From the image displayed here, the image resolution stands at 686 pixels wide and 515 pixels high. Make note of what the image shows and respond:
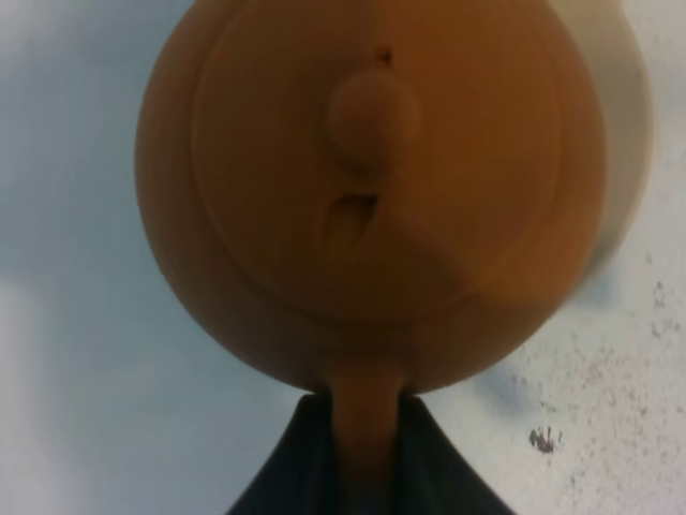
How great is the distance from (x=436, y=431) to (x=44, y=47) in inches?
6.06

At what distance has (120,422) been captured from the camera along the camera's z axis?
18.9 centimetres

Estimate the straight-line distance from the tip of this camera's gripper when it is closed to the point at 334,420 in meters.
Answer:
0.02

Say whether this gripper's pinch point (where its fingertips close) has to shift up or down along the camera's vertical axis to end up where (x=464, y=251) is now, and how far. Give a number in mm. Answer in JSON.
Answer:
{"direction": "up", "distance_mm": 32}

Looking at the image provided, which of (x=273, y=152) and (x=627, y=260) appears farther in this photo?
(x=627, y=260)

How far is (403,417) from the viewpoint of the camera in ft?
0.35

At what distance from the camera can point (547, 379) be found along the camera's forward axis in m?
0.18

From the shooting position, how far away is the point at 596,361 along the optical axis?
17.6 cm

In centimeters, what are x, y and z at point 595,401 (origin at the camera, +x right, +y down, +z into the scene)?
(6.6, 3.8, 17.7)

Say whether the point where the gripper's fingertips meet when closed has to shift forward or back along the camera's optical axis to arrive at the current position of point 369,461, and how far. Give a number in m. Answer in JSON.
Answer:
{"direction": "back", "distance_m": 0.025}

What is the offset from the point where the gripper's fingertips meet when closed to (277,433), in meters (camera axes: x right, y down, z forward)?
(-0.024, 0.019, 0.062)

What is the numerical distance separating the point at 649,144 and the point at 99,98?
0.15m

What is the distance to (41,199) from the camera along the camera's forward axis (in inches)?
7.35

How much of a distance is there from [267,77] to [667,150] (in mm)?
119

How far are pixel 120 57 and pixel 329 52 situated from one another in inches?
4.18

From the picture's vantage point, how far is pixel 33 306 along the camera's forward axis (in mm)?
188

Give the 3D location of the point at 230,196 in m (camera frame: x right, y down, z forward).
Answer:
(-0.019, -0.010, 0.102)

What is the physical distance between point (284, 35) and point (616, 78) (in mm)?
107

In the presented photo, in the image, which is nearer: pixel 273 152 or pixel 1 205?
pixel 273 152

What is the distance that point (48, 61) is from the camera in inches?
7.23

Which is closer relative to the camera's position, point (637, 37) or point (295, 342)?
point (295, 342)

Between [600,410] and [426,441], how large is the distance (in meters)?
0.10

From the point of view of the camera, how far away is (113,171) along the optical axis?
0.18 m

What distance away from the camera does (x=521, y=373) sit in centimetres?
17.8

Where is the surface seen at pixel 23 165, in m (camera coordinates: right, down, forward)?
(-0.092, -0.027, 0.186)
